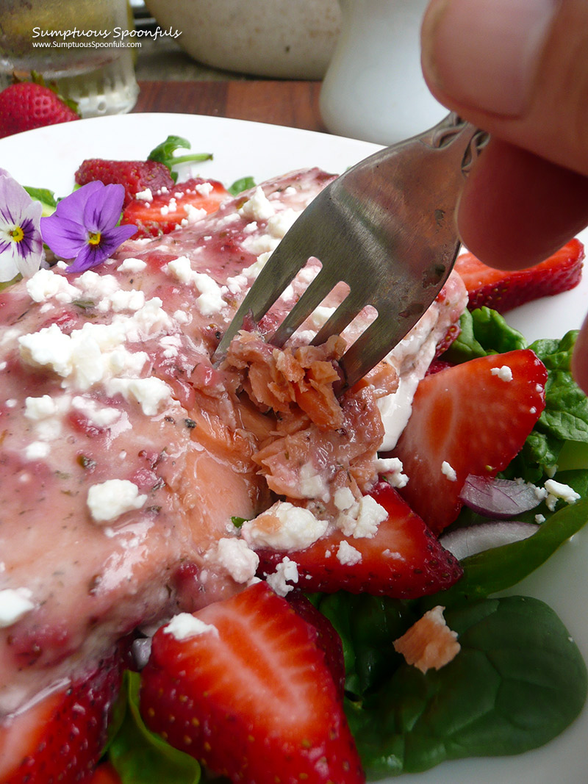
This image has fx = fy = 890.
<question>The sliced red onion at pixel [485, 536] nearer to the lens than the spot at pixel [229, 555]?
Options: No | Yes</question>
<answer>No</answer>
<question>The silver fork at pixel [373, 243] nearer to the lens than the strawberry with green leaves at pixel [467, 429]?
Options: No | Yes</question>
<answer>Yes</answer>
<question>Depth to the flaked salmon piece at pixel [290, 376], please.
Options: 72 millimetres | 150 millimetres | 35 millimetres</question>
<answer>150 millimetres</answer>
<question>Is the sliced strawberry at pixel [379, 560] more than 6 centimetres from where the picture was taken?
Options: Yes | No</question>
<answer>Yes</answer>
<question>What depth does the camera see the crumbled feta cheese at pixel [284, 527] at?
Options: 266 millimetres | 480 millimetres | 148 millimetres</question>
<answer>148 millimetres</answer>
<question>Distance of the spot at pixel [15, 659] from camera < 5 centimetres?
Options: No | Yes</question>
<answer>No</answer>
